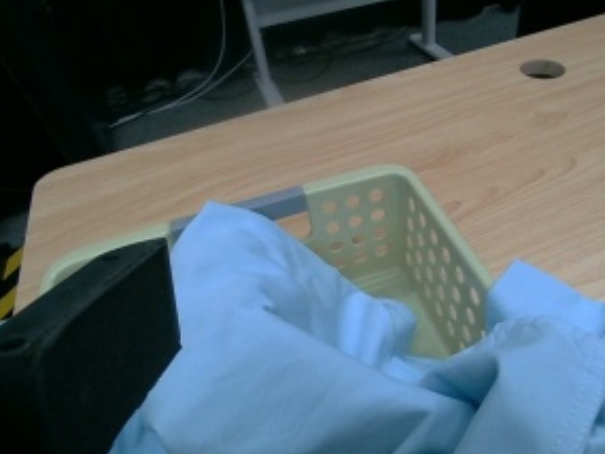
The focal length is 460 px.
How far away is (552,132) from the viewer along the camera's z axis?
0.412 meters

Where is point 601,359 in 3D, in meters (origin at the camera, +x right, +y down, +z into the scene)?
(0.102, 0.045, 0.146)

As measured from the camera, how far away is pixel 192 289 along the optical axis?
0.676 ft

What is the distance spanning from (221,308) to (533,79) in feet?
1.506

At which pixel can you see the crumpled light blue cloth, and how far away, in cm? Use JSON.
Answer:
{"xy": [327, 389], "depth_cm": 16.6}

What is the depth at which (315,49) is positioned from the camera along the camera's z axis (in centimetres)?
220.3

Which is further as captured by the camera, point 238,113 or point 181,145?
point 238,113

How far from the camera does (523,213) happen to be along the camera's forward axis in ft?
1.127

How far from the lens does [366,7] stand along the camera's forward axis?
2145mm

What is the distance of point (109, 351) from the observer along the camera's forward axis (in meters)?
0.073

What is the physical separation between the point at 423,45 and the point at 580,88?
1.712m

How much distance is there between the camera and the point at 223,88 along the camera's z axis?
204.5 centimetres

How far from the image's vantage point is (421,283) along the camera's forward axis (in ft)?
0.945

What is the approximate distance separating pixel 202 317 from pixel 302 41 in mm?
2208

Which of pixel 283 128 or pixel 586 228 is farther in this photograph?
pixel 283 128

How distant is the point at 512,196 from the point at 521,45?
297 millimetres

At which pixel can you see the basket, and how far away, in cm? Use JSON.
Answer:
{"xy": [402, 238], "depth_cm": 30.1}

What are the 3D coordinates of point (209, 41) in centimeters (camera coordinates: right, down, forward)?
(-37.2, -75.1, 191.3)

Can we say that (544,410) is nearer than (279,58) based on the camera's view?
Yes
